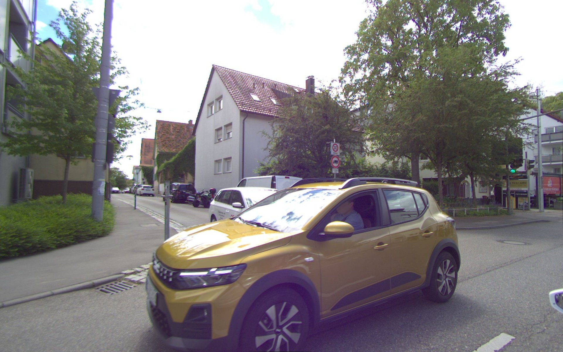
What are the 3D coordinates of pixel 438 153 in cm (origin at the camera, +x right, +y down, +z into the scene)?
(795, -121, 1480)

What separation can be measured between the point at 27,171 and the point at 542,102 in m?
85.2

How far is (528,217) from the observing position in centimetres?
1386

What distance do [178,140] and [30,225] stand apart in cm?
4397

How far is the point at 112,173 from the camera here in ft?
88.5

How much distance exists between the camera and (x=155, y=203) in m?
21.6

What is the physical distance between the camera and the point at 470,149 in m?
15.8

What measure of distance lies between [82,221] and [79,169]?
10.3 meters

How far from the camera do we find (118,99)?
1175 centimetres

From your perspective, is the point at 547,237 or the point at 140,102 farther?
the point at 140,102

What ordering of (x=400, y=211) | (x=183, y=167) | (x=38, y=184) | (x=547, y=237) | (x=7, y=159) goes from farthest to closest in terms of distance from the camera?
(x=183, y=167) > (x=38, y=184) > (x=7, y=159) > (x=547, y=237) > (x=400, y=211)

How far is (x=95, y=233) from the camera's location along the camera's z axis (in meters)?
8.19

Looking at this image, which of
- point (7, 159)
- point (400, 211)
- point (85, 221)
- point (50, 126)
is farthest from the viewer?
point (7, 159)

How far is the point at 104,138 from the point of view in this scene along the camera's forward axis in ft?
29.2

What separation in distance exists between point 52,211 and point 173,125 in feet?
149

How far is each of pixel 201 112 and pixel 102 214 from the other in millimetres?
21596

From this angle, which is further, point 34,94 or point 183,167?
point 183,167

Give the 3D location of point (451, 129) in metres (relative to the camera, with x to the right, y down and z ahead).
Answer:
(7.16, -1.98, 12.32)

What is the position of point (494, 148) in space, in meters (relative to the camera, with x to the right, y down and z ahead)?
(11.04, -1.48, 15.14)

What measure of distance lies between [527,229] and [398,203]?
10053 mm

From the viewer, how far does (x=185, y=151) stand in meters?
39.8

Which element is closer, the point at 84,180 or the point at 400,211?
the point at 400,211

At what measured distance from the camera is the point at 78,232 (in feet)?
24.6
